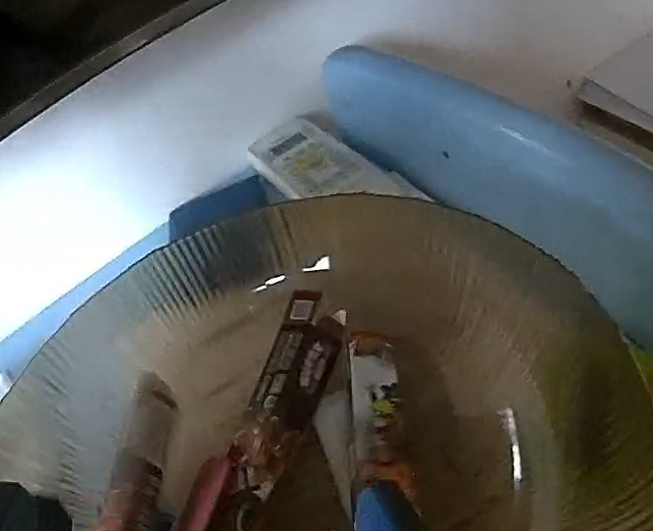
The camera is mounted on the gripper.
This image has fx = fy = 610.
How far would I have to move to get from the big ribbed amber plate at (568, 388) to the point at (376, 417) in a straight line, in centimeters?
Taking depth into account, the big ribbed amber plate at (568, 388) and the point at (376, 417) are 8.3 cm apart.
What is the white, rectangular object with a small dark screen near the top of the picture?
It looks like a remote control.
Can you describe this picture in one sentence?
A large see-through amber bowl with ribbed sides holds several slender packaged items, with a white remote-like device and blue objects behind it on a pale surface.
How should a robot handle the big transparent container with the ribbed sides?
Gently, keeping it level, as it may be breakable.
distance camera the point at (293, 388)
In centimeters, please.
The camera depth at the point at (293, 388) is 27.6 cm.
